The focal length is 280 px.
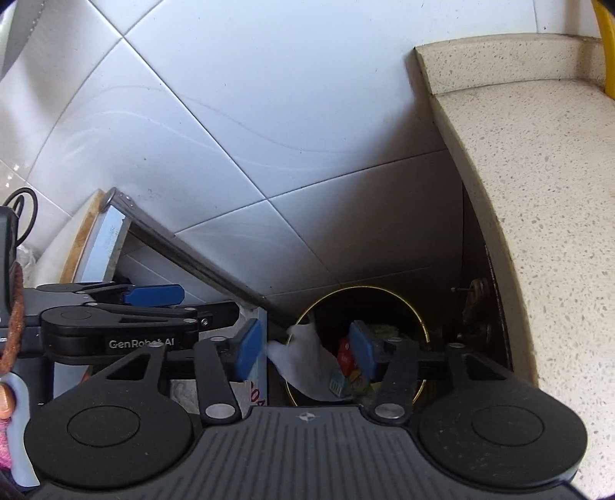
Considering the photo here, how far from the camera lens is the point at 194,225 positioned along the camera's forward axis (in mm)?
382

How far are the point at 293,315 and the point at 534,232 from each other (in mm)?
591

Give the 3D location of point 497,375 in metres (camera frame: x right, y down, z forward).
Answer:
(0.056, 0.034, 0.065)

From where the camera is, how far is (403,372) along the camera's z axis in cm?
7.3

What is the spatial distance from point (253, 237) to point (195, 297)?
287 mm

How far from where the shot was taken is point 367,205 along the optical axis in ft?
1.097

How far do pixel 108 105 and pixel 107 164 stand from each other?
8.9cm

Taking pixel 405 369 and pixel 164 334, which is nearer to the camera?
pixel 405 369

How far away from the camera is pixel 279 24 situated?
15.9 cm

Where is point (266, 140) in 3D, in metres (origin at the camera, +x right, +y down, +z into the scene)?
(-0.038, -0.114, 0.260)

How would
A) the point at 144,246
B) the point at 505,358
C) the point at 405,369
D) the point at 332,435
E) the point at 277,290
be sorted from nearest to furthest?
1. the point at 332,435
2. the point at 405,369
3. the point at 505,358
4. the point at 144,246
5. the point at 277,290

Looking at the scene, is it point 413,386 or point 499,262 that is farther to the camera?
point 499,262

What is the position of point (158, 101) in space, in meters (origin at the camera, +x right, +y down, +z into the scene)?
(-0.138, -0.147, 0.212)

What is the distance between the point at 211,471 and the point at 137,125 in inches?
11.94

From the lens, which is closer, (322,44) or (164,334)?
(164,334)

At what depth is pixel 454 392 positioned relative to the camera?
58 mm

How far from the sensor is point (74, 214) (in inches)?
13.87

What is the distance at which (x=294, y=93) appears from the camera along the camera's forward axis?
0.215 meters

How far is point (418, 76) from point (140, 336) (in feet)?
0.861

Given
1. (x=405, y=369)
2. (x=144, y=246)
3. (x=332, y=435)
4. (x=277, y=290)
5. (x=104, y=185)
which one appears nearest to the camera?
(x=332, y=435)

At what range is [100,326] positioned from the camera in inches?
3.96

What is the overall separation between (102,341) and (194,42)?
219mm

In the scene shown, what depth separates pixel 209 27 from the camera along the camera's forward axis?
0.516 feet
